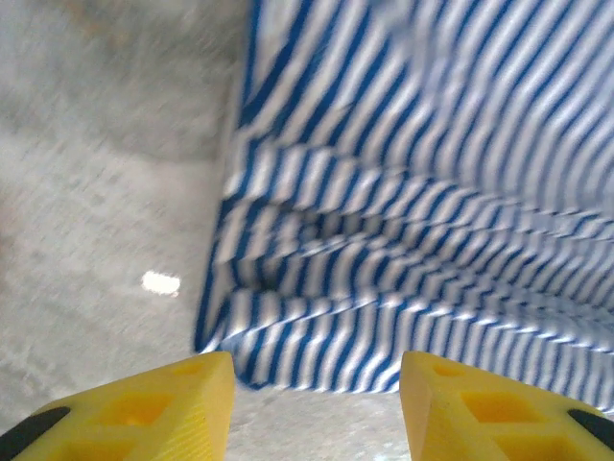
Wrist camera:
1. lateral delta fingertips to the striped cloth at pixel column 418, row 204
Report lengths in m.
Right 0.039 m
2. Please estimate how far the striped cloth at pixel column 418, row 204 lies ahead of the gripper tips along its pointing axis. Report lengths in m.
0.068 m
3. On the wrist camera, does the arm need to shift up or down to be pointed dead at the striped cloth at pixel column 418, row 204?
Up
